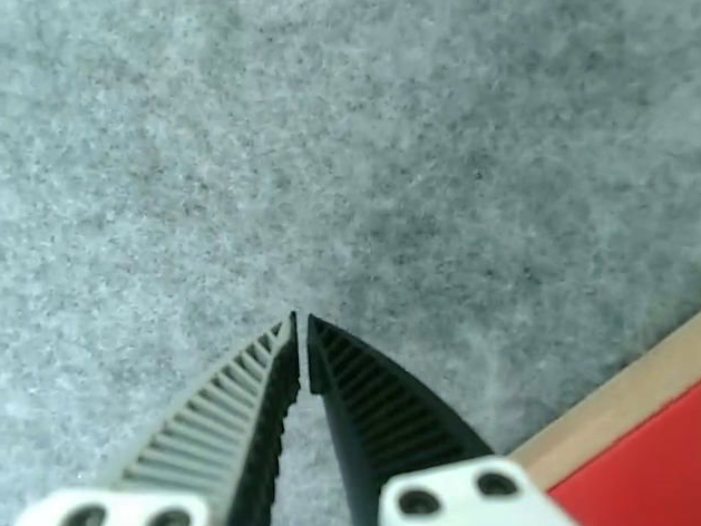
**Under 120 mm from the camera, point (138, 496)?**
Yes

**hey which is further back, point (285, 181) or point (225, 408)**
Point (285, 181)

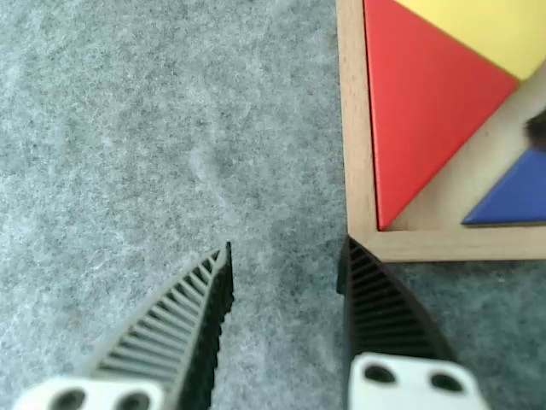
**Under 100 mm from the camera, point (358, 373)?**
Yes

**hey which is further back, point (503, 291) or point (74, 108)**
Point (74, 108)

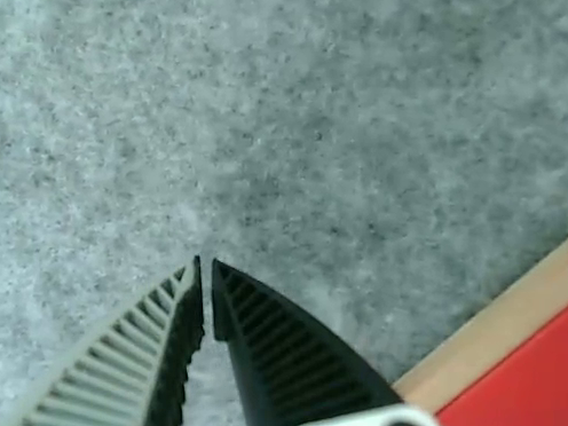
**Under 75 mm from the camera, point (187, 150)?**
No

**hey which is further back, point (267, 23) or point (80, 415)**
Point (267, 23)

